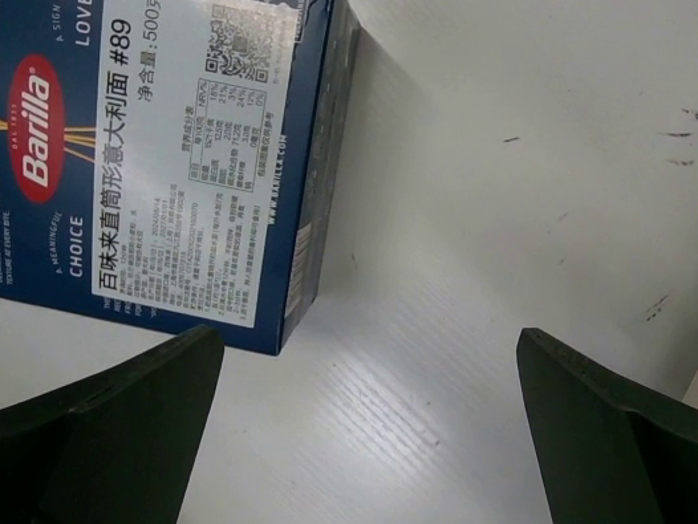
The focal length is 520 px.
Prompt: depth of the point at <565, 242>
Use cm.
Response: 26.0 cm

Prompt: When you look at this photo, can you tell me which of the two, the point at <279, 498> or the point at <8, 414>, is positioned farther away from the camera that took it?
Response: the point at <279, 498>

Prompt: Report the depth value at the point at <546, 161>. Use cm.
Response: 25.2 cm

